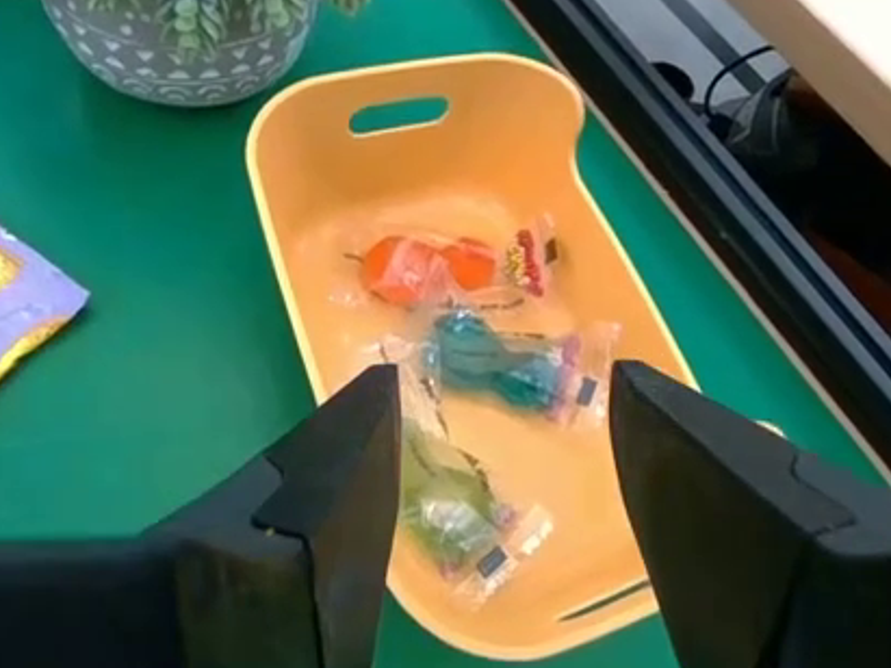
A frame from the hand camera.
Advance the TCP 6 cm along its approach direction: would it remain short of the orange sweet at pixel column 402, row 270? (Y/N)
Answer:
Y
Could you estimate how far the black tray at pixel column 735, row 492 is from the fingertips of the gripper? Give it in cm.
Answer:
I can't answer that: there isn't a black tray in the photo.
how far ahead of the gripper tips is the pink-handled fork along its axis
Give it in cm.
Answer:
I can't answer that: there isn't a pink-handled fork in the photo.
